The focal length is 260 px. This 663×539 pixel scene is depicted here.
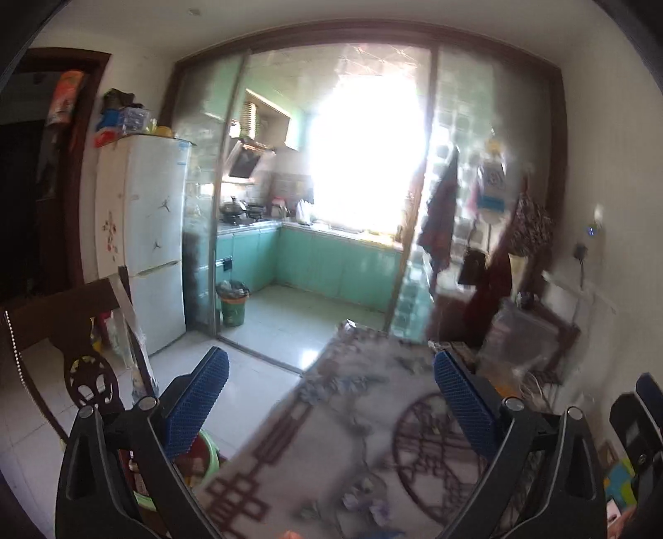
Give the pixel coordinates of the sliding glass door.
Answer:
[207, 199]

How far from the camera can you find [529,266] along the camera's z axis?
1.021m

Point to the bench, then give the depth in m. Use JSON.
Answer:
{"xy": [332, 448], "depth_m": 0.394}

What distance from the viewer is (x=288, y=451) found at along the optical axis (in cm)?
37.1

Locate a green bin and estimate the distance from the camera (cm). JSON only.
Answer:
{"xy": [234, 305], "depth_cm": 198.8}

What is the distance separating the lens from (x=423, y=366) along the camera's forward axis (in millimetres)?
692

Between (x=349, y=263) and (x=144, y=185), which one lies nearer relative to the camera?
(x=144, y=185)

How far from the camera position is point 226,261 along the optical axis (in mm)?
2134

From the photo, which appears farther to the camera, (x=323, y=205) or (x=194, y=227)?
(x=323, y=205)

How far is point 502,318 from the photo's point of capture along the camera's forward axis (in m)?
0.589

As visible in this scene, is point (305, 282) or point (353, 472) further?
point (305, 282)

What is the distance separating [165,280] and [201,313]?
0.468 m

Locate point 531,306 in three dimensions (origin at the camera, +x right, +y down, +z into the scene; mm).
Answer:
(950, 128, 939)

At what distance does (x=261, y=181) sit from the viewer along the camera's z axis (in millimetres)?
3129

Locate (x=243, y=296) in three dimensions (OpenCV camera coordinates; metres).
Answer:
(-0.729, 0.139, 2.008)

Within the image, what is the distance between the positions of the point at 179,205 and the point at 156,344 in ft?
3.245

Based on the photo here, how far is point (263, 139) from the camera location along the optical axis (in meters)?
2.795

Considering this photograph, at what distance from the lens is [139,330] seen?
526 mm

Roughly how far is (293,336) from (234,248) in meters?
0.963

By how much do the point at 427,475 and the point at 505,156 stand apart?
133.2cm

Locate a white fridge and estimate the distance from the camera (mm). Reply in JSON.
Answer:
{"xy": [153, 241], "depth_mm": 1296}
